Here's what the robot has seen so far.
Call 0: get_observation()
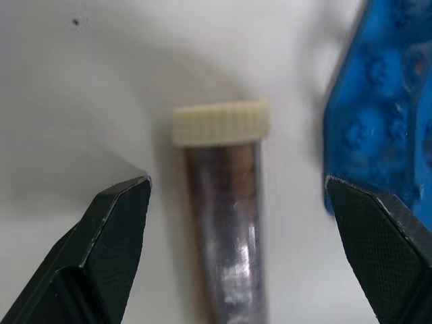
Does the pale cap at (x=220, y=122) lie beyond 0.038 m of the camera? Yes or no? Yes
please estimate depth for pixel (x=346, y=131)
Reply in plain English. The image puts pixel (x=346, y=131) at a depth of 0.13 m.
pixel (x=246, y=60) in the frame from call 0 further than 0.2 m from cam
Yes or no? No
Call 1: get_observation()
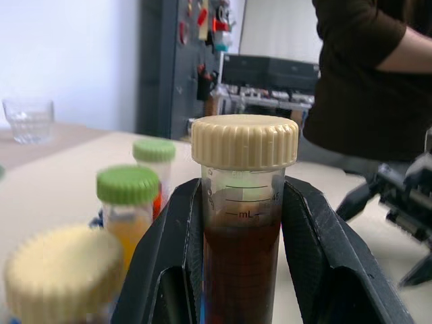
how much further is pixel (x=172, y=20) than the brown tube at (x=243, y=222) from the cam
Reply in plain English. Along the depth axis, pixel (x=172, y=20) lies beyond the brown tube at (x=243, y=222) by 0.94 m.
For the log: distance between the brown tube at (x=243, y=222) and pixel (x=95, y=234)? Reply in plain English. The straight-line distance between the brown tube at (x=243, y=222) and pixel (x=95, y=234) is 0.06 m.
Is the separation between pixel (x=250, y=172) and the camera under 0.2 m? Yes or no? Yes
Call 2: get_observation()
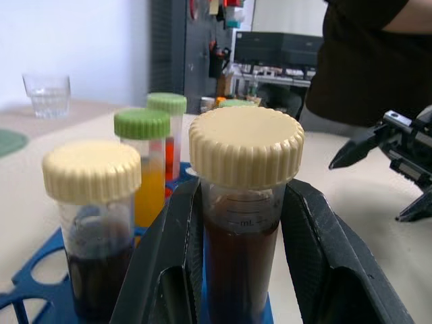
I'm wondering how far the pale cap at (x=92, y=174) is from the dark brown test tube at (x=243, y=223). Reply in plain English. In the real scene, the dark brown test tube at (x=243, y=223) and the pale cap at (x=92, y=174) are separated by 0.06 m, point to point.
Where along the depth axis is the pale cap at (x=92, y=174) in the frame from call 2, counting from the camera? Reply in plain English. The estimated depth of the pale cap at (x=92, y=174) in the frame from call 2 from the camera is 0.10 m.
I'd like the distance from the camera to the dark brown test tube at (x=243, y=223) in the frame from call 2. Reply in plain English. The dark brown test tube at (x=243, y=223) in the frame from call 2 appears at a camera distance of 0.08 m.
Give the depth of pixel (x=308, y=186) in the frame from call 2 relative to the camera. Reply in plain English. The depth of pixel (x=308, y=186) in the frame from call 2 is 0.08 m.
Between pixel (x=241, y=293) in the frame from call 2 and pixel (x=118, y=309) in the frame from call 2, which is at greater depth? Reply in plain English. Between pixel (x=241, y=293) in the frame from call 2 and pixel (x=118, y=309) in the frame from call 2, the object deeper in the scene is pixel (x=241, y=293) in the frame from call 2.
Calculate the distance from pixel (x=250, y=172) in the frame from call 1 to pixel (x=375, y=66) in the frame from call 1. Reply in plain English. From pixel (x=250, y=172) in the frame from call 1 to pixel (x=375, y=66) in the frame from call 1 it is 0.55 m.
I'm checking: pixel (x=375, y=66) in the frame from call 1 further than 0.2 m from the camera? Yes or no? Yes
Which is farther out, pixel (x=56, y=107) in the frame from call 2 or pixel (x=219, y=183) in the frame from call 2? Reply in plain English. Of the two, pixel (x=56, y=107) in the frame from call 2 and pixel (x=219, y=183) in the frame from call 2, the farther is pixel (x=56, y=107) in the frame from call 2.
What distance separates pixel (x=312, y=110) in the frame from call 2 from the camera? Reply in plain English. The range from the camera to pixel (x=312, y=110) in the frame from call 2 is 0.76 m.
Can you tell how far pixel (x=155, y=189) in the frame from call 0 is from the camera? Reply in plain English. Judging by eye, pixel (x=155, y=189) in the frame from call 0 is 0.10 m from the camera.
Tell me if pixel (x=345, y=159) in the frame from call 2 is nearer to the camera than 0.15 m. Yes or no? No
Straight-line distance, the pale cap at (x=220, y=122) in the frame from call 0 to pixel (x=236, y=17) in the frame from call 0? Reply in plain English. Going straight from the pale cap at (x=220, y=122) in the frame from call 0 to pixel (x=236, y=17) in the frame from call 0 covers 0.05 m.
